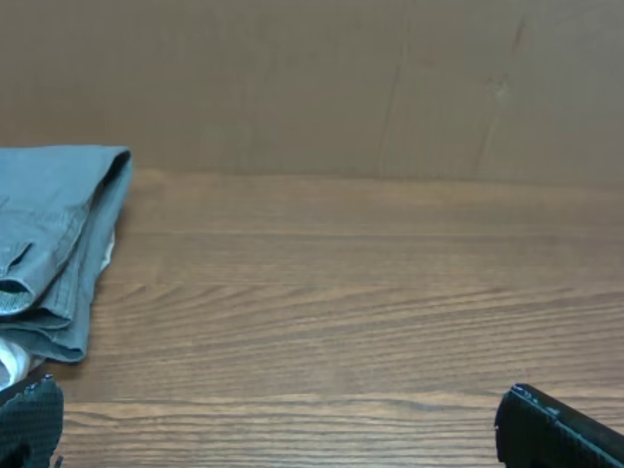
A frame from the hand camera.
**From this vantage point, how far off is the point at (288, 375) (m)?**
Looks like 0.318 m.

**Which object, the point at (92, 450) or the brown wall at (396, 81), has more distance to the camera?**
Probably the brown wall at (396, 81).

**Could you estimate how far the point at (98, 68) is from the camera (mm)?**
About 511 mm from the camera.

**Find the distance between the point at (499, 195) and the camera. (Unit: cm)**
The point at (499, 195) sits about 64.0 cm away.

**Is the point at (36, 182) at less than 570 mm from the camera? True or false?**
true

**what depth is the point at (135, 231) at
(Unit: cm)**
Approximately 45.2 cm.

